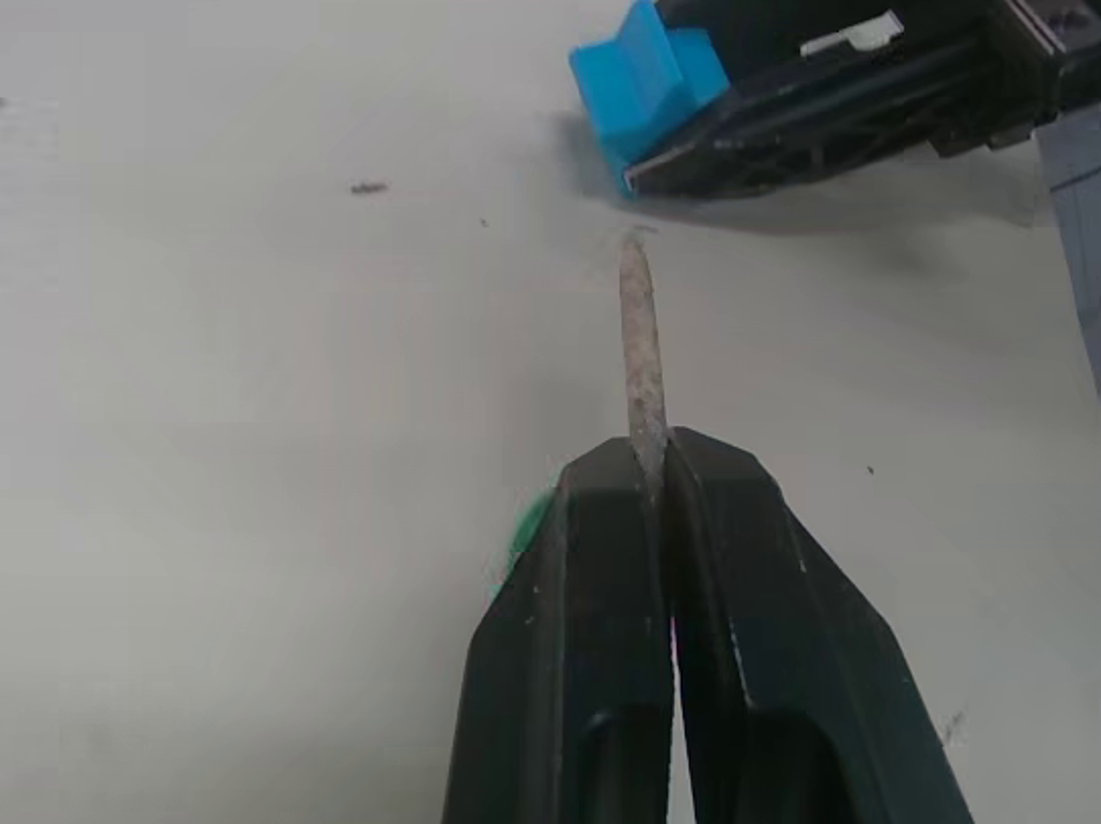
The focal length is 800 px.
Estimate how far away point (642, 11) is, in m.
0.171
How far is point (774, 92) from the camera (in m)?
0.152
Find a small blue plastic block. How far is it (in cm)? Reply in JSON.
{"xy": [644, 80], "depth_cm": 16.9}
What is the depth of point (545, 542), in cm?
7.2
